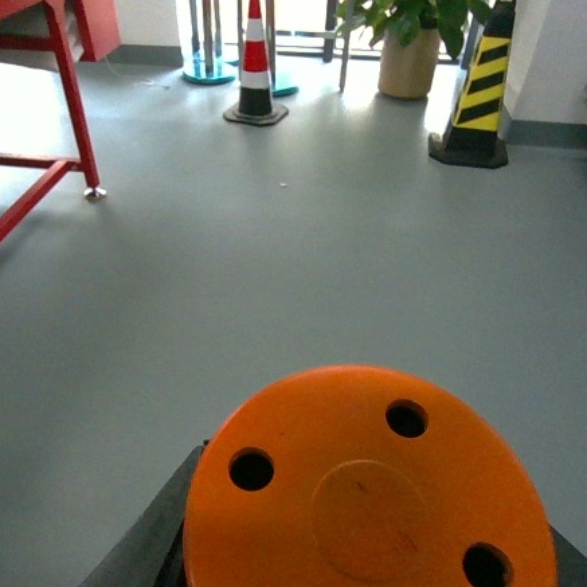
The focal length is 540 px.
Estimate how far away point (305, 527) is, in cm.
6.7
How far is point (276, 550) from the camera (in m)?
0.066
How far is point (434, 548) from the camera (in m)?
0.066
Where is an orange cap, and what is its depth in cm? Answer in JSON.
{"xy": [364, 516], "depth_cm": 6.7}
